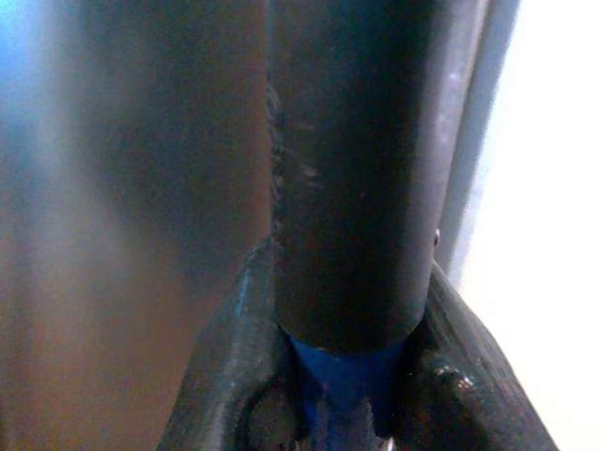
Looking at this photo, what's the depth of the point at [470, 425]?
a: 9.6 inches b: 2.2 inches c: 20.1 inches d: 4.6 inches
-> b
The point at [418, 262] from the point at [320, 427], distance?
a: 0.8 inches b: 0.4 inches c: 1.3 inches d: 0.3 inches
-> c
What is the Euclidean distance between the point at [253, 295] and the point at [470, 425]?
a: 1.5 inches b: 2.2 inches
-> a
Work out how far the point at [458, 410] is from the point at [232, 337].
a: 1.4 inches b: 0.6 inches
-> a
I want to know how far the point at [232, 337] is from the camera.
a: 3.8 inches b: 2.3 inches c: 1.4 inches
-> b
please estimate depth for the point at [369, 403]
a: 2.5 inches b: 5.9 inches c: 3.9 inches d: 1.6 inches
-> a
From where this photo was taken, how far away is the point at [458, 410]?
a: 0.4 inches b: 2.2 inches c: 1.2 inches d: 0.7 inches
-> b
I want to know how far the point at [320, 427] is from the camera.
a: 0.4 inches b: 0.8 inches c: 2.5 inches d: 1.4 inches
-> c
